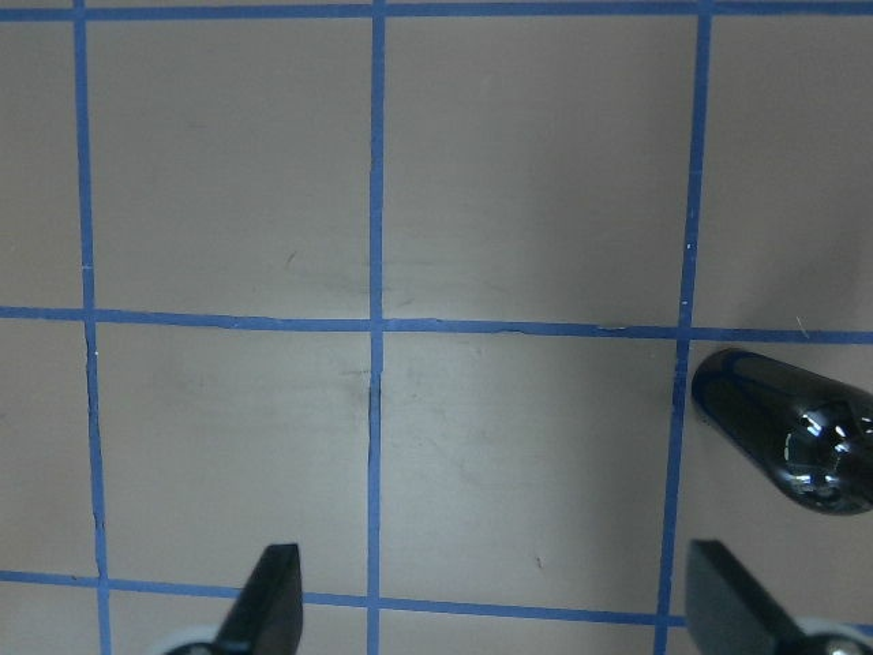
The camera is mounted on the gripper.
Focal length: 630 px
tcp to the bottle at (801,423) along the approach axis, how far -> approximately 17.6 centimeters
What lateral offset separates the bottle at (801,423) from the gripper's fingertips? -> right: 18.1 centimeters
